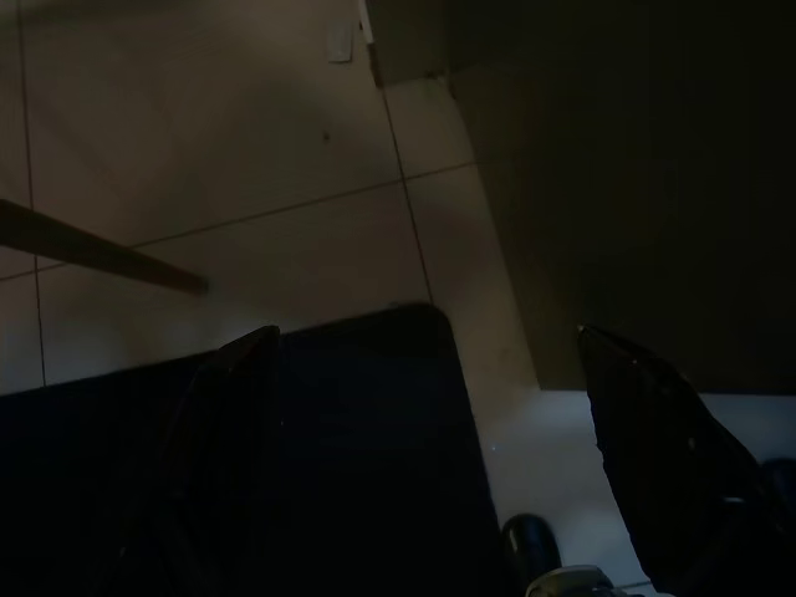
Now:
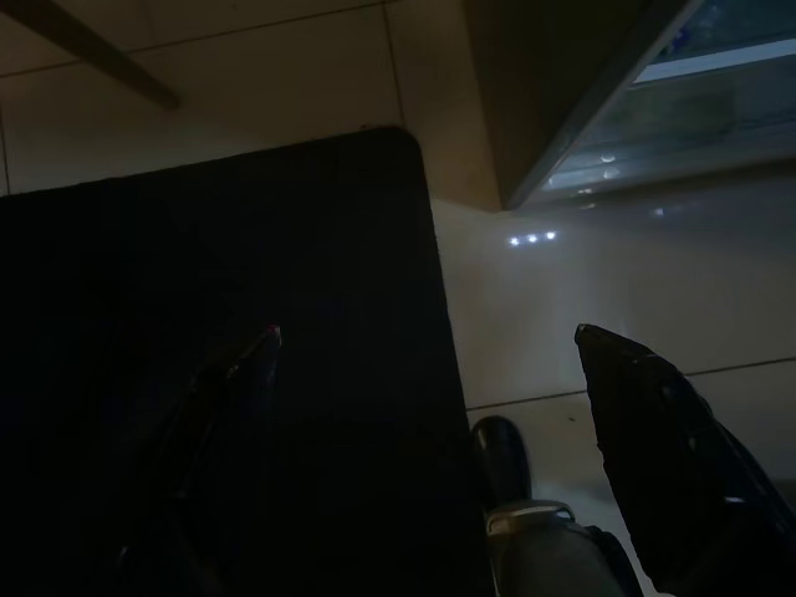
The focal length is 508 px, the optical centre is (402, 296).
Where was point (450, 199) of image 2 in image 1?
[485, 375]
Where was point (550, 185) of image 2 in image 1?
hidden
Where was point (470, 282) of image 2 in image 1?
[514, 461]
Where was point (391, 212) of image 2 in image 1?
[427, 392]
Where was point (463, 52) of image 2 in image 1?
[484, 226]
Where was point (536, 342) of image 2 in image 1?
[587, 521]
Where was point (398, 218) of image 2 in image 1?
[435, 398]
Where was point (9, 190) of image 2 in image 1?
[45, 382]
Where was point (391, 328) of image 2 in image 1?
[437, 515]
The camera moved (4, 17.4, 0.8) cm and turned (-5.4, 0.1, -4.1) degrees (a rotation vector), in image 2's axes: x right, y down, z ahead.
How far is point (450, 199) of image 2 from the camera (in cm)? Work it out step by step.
In image 1: (485, 375)
Lens distortion: small
With the camera's turn undone = (485, 375) rotated by (5.4, -0.1, 4.1) degrees = (479, 332)
Shift in y = 332 − 199 = 133 px
Pixels from centre = 332 − 296 = 36 px
Depth = (focal length × move down − pixels from centre × move ahead) ÷ shift = (508 × 17.4 − 36 × 0.8) ÷ 133 = (8839.2 − 28.8) ÷ 133 = 8810.4 ÷ 133 = 66.2 cm
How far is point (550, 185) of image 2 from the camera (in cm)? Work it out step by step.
In image 1: hidden, so can't triangulate
Depth by eye ≈ 57.0 cm
